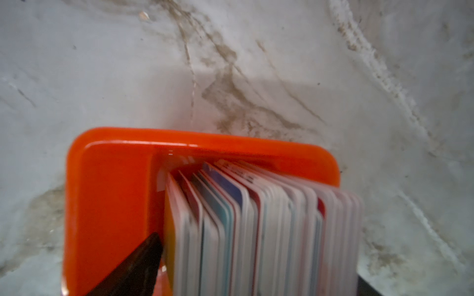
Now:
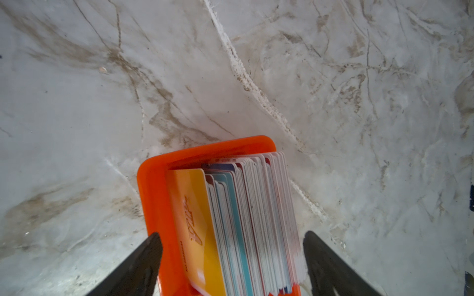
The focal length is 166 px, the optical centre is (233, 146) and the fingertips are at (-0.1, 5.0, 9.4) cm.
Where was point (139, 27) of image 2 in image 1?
out of view
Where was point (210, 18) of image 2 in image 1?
out of view
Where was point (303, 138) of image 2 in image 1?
[440, 134]
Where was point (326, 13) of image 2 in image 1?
out of view
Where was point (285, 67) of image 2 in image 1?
[421, 10]
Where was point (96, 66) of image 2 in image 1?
[135, 11]
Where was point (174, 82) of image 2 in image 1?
[240, 34]
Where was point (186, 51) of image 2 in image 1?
out of view
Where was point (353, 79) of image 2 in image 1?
out of view
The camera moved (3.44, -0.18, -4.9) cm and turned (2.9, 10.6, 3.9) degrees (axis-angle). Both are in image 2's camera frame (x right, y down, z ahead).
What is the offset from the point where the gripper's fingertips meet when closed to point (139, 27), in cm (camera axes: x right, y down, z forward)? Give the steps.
Match in image 1: out of view, so can't triangulate
Depth ~ 14.0 cm
Right of the camera ~ -8.0 cm
Down from the camera ~ -9.4 cm
From the fingertips = (right, down, depth) - fingertips = (-8.0, -9.4, 14.0) - (-0.1, 5.0, 9.4) = (-7.9, -14.4, 4.6) cm
Would the fingertips close on that exact spot? no
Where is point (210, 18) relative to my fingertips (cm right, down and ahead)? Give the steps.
Match in image 1: out of view, so can't triangulate
Depth ~ 15.4 cm
Right of the camera ~ -2.1 cm
Down from the camera ~ -11.2 cm
From the fingertips = (right, down, depth) - fingertips = (-2.1, -11.2, 15.4) - (-0.1, 5.0, 9.4) = (-2.0, -16.2, 6.0) cm
Would the fingertips close on that exact spot? no
